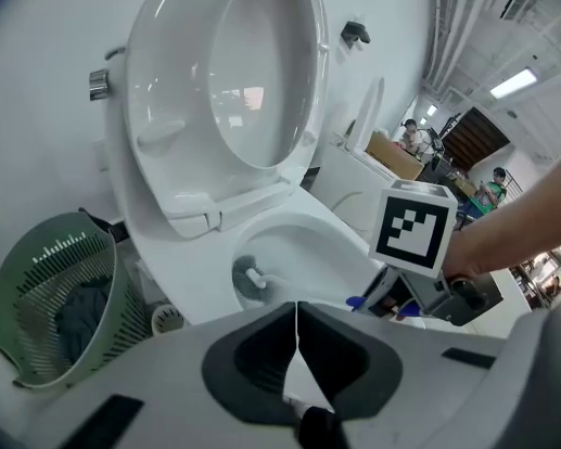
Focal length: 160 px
[request] Could you estimate how far the bowl at (306, 243) is from the camera? (in inches) Write numbers in words.
[reply] seventeen inches
[request] The spot at pixel (380, 178) — depth? (in inches) Write numbers in words.
[reply] thirty-five inches
[request] Which is farther from the spot the photo was taken from, the spot at pixel (194, 87) or the spot at pixel (331, 103)?
[reply] the spot at pixel (331, 103)
[request] What's the depth of the spot at pixel (195, 317) in this frame? (in inches) Write numbers in words.
[reply] six inches
[request] Give the depth of the spot at pixel (310, 184) relative to the camera. (in inches) Write numbers in words.
[reply] fifty-four inches
